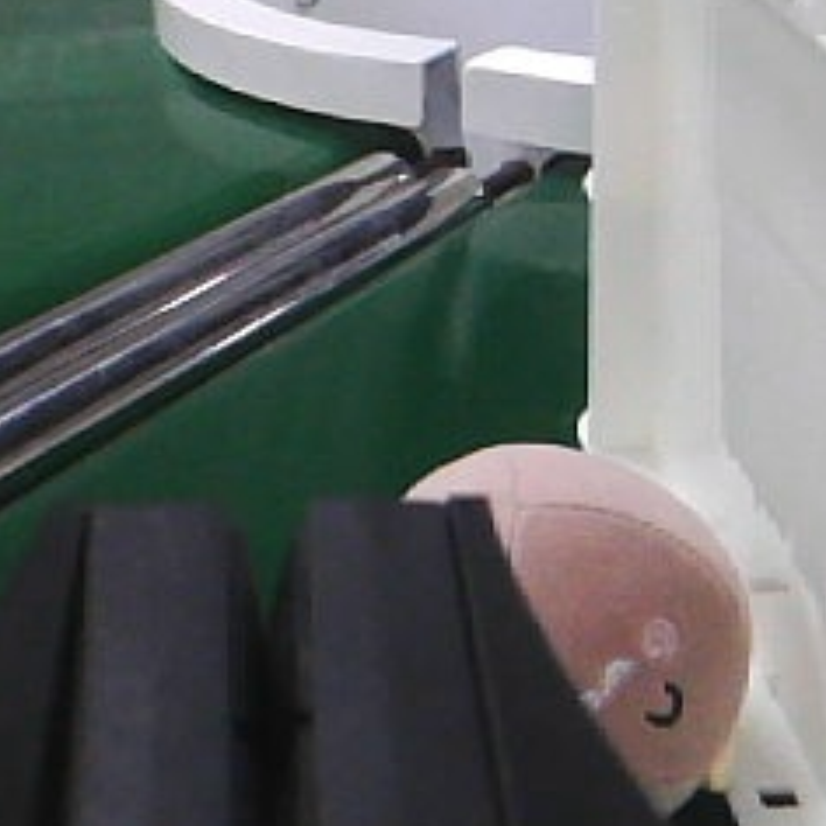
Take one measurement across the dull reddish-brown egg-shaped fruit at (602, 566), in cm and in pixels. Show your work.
Actual size ≈ 6.8 cm
Opposite edges: (503, 444), (734, 730)
Size in the image = √((734 − 503)² + (730 − 444)²) = 368 px
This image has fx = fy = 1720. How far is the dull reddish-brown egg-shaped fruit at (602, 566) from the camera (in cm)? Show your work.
Distance = focal length × actual size ÷ size in the image = 1720 × 6.8 ÷ 368 = 31.8 cm
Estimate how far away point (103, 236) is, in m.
0.718
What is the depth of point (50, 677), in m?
0.094
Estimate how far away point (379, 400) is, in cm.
57.1
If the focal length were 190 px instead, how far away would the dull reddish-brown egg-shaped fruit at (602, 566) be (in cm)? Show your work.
Distance = focal length × actual size ÷ size in the image = 190 × 6.8 ÷ 368 = 3.5 cm
